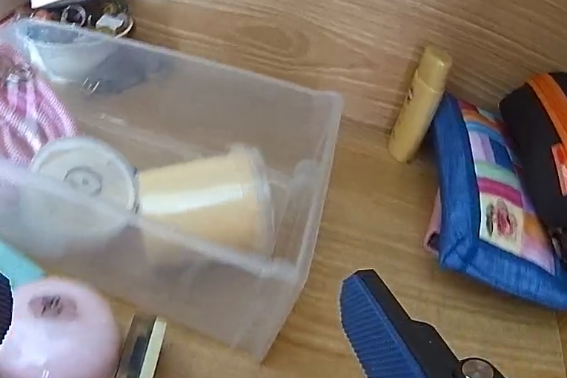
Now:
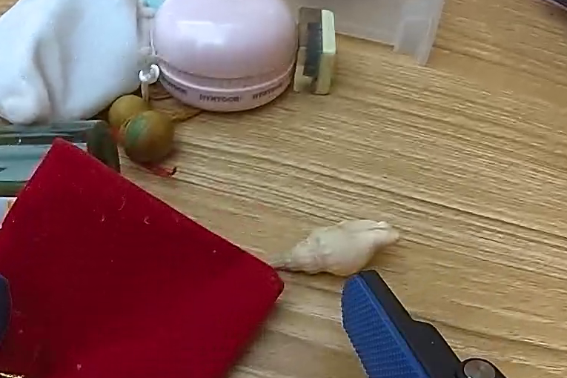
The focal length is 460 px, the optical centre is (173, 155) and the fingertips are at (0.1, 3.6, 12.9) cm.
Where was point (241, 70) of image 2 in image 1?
out of view
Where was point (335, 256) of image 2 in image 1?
out of view
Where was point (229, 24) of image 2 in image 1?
[52, 350]
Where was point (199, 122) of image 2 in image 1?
out of view
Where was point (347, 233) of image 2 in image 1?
out of view
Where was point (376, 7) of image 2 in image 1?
[220, 304]
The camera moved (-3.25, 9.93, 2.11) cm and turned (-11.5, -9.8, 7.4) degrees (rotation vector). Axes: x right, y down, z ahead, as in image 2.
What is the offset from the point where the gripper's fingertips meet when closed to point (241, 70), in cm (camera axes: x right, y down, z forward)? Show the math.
Same point in image 1: out of view, so can't triangulate
Estimated depth ≈ 17.0 cm
Right of the camera = (x - centre x) * depth / focal length = (241 - 173) * 17.0 / 460 = 2.5 cm
Down from the camera = (y - centre y) * depth / focal length = (70 - 155) * 17.0 / 460 = -3.1 cm
Offset = (right, down, depth) - fingertips = (2.5, -3.1, 17.0) - (0.1, 3.6, 12.9) = (2.4, -6.7, 4.1) cm
If I closed now, would that point be between the fingertips? no
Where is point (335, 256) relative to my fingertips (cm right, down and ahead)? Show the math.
Same point in image 1: out of view, so can't triangulate
Estimated depth ≈ 13.0 cm
Right of the camera ≈ 4.9 cm
Down from the camera ≈ 3.0 cm
Offset = (right, down, depth) - fingertips = (4.9, 3.0, 13.0) - (0.1, 3.6, 12.9) = (4.8, -0.6, 0.1) cm
If I closed now, would that point be between the fingertips? maybe
